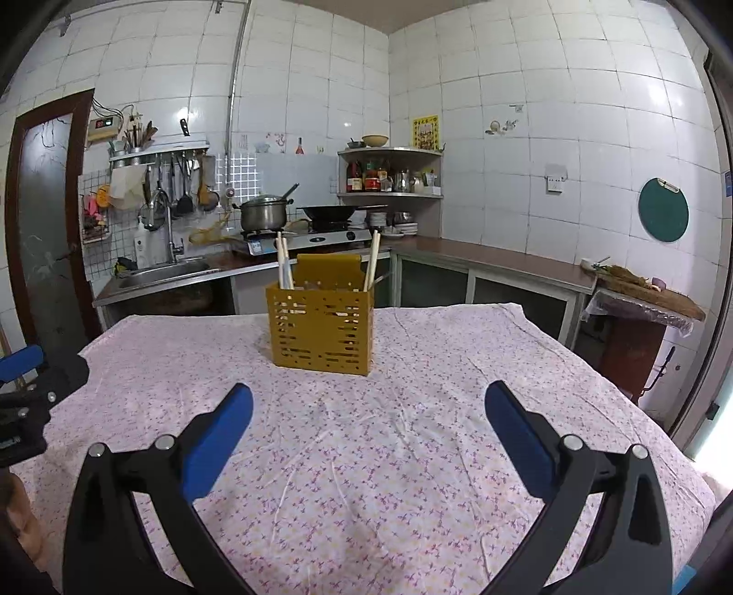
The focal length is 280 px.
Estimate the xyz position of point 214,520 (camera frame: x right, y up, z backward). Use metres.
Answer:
(-0.139, -0.200, -0.169)

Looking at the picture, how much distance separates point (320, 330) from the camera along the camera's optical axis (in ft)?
1.329

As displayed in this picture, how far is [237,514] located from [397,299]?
5.128 ft

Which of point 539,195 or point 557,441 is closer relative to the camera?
point 557,441

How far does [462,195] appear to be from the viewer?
70.74 inches

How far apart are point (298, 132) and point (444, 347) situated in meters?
1.771

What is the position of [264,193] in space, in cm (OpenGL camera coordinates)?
(-64.9, 67.5, -160.5)

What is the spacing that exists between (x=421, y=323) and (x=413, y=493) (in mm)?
397

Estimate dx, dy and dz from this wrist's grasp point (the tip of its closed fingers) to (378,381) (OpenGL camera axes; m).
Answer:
(0.016, -0.081, -0.269)

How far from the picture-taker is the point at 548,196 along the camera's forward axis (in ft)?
4.394

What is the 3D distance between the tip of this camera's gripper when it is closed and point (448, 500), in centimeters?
18.6

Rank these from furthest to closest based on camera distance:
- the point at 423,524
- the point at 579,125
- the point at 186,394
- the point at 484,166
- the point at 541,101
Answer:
the point at 484,166 → the point at 541,101 → the point at 579,125 → the point at 186,394 → the point at 423,524

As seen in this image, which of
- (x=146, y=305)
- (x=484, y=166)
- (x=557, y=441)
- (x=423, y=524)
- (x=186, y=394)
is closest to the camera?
(x=557, y=441)

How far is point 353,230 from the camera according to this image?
1535 mm

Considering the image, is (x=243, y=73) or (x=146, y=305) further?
(x=243, y=73)

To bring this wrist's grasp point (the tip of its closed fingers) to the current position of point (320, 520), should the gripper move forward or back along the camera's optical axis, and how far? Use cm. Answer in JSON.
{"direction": "forward", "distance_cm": 6.1}

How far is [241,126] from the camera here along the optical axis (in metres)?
1.360

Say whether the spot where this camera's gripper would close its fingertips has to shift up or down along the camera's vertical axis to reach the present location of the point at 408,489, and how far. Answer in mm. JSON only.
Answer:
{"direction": "down", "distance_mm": 145}

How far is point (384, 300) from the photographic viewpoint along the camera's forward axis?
1724 millimetres

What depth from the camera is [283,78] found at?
1.407 m

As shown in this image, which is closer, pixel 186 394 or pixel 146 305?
pixel 186 394

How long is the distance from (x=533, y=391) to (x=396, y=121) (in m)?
2.358

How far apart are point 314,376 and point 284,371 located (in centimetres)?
5.0

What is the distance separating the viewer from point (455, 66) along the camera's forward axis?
1.472 m

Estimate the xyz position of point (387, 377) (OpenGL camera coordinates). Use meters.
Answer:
(0.030, -0.115, -0.408)

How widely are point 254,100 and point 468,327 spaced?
5.892 ft

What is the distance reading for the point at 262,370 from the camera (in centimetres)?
41.8
